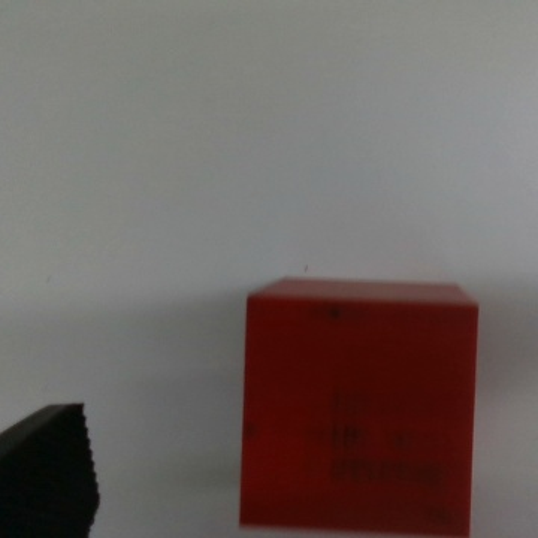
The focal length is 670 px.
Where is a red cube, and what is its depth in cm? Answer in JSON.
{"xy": [362, 366], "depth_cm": 15.3}
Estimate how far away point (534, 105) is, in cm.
19.2
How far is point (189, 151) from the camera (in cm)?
20.2
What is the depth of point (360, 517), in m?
0.156
